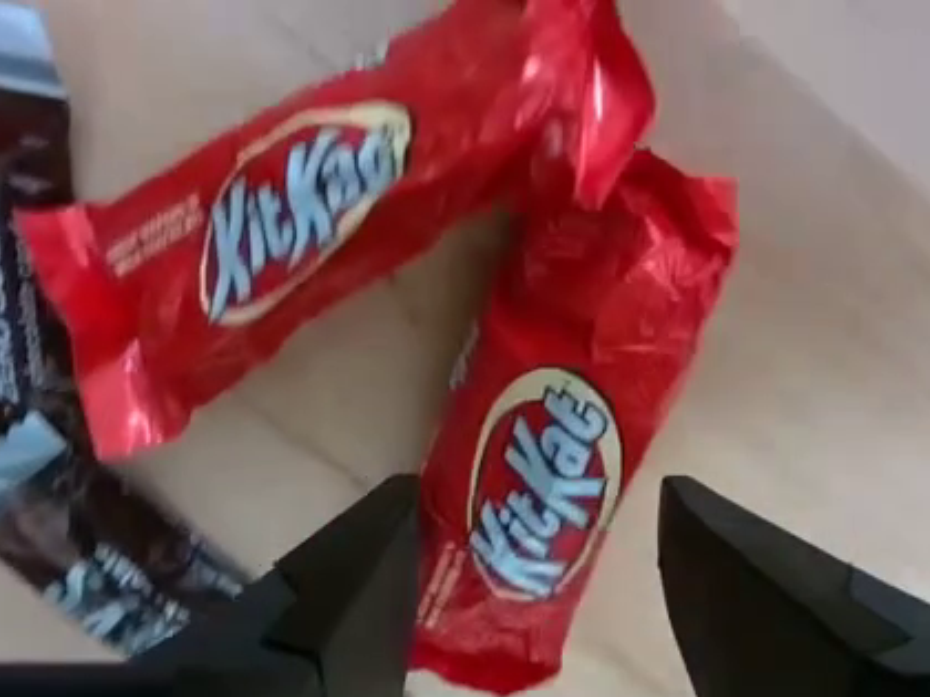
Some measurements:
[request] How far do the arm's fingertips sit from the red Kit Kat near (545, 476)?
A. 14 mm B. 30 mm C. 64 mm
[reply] A
